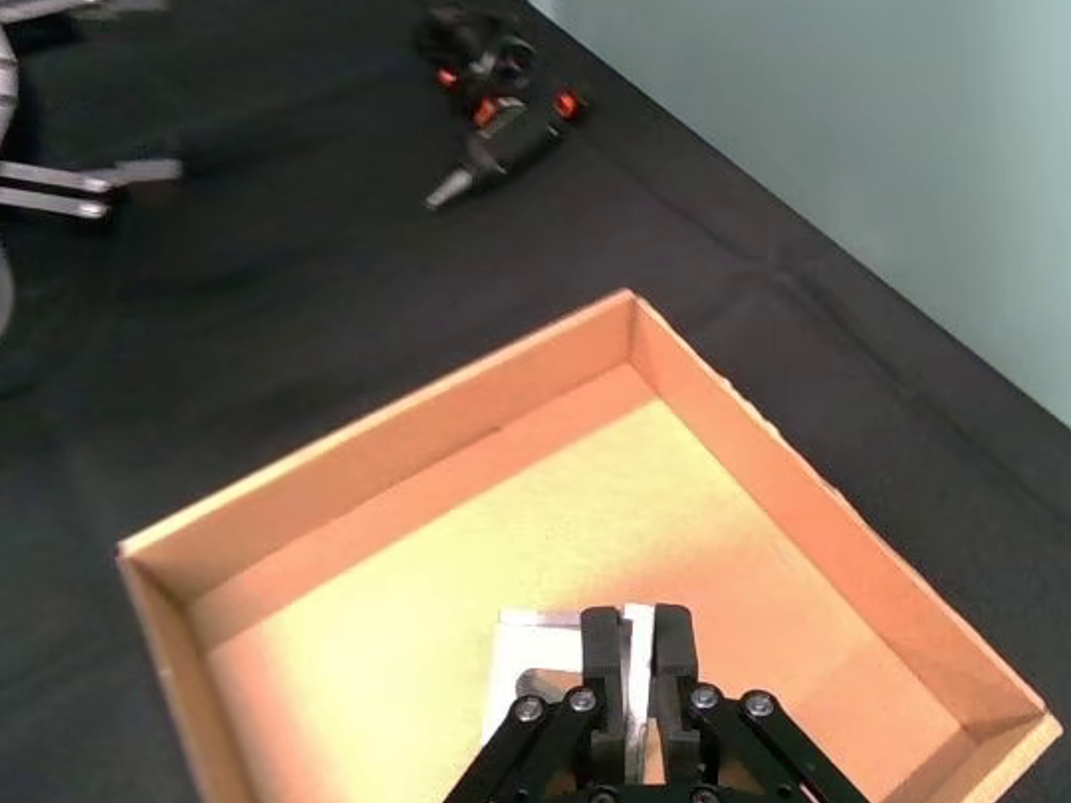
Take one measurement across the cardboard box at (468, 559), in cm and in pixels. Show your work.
Physical span ≈ 24.4 cm
Endpoints: (119, 559), (897, 559)
Span in pixels = 897 - 119 = 778 px
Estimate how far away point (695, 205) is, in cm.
40.4
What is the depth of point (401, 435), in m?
0.283
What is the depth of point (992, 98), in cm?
56.4
